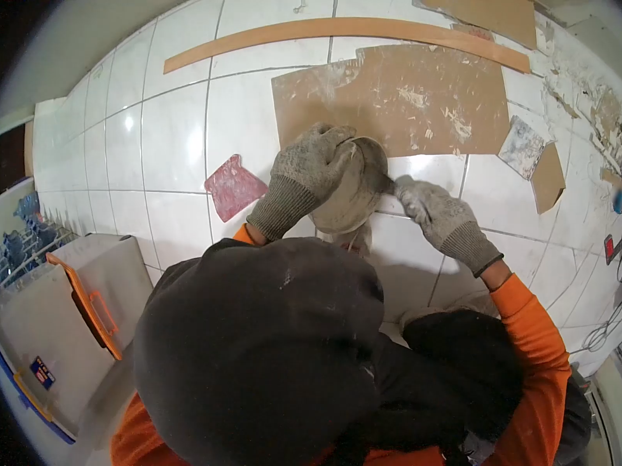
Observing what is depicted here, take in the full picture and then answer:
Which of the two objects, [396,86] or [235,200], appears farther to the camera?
[235,200]

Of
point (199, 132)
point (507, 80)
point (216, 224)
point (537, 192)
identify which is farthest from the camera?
point (216, 224)

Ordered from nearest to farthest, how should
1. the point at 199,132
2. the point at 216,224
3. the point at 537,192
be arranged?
the point at 537,192, the point at 199,132, the point at 216,224

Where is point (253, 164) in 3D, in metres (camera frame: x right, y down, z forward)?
(-0.132, -0.154, 0.513)

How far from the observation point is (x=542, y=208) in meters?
0.361

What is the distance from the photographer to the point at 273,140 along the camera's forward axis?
480 mm

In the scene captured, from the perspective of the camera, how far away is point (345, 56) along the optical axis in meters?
0.381

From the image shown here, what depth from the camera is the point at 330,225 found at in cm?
43.5

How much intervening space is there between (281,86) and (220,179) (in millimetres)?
262

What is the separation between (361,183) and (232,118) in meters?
0.328

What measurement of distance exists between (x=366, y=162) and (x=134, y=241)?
0.816 metres

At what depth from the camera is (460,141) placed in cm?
37.8

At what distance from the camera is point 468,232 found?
302 mm

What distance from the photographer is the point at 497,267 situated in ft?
0.884

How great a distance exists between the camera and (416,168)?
167.3 centimetres

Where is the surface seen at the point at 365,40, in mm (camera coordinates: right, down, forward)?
(94, -388, 354)

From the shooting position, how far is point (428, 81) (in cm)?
35.0

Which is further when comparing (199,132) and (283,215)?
(199,132)

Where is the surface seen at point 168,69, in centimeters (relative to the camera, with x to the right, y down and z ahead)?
(-41.6, -45.6, 46.1)

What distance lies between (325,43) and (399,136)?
25.5 cm

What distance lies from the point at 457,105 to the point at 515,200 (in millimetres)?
255

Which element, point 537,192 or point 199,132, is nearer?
point 537,192

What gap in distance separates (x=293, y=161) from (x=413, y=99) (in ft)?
0.917
